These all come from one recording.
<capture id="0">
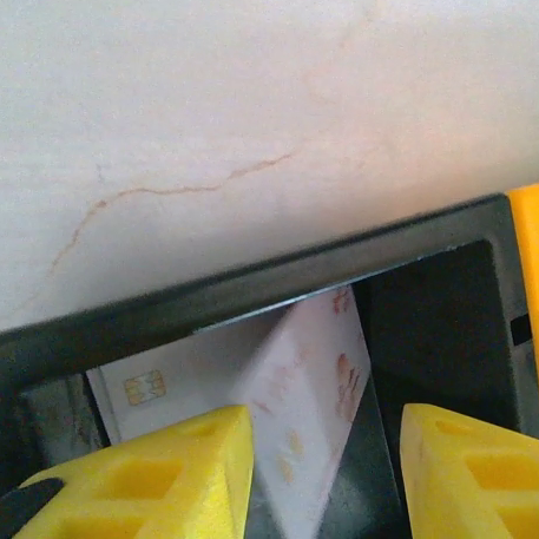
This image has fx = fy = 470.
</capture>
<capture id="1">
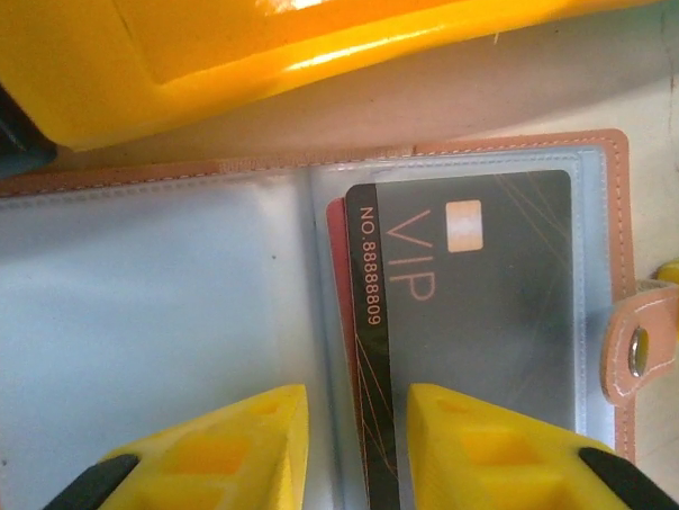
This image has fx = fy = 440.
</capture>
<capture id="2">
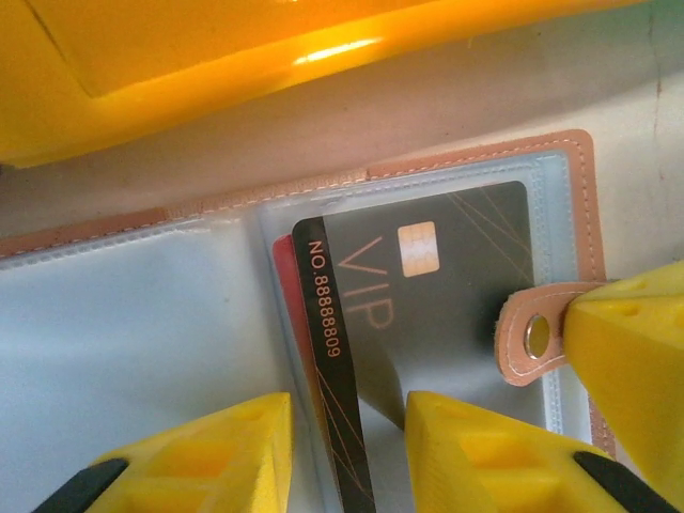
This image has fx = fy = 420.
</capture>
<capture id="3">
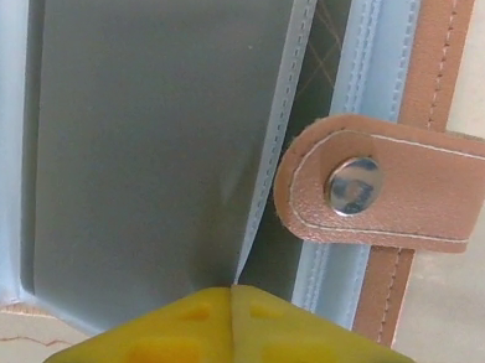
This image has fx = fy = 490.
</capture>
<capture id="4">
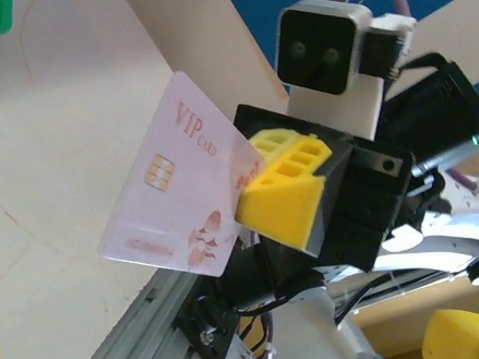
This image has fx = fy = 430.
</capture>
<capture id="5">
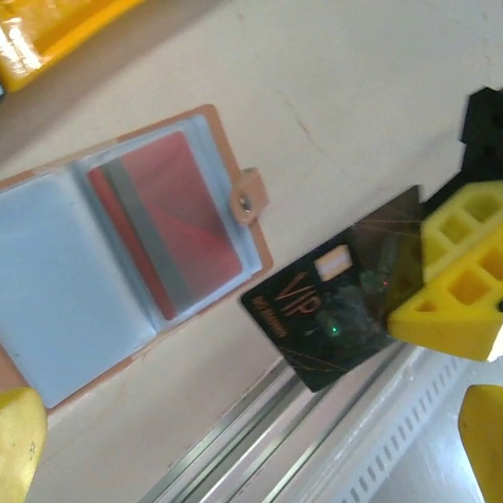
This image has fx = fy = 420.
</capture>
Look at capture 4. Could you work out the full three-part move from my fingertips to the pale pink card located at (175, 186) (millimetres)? The move is 10 mm to the left, 11 mm up and 48 mm forward.
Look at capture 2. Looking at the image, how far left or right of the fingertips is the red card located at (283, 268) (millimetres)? Just about 14 mm to the left.
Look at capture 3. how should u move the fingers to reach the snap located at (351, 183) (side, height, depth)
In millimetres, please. Estimate: 18 mm to the right, 33 mm up and 5 mm back.
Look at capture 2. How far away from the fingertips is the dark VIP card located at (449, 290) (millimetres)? 36 mm away.
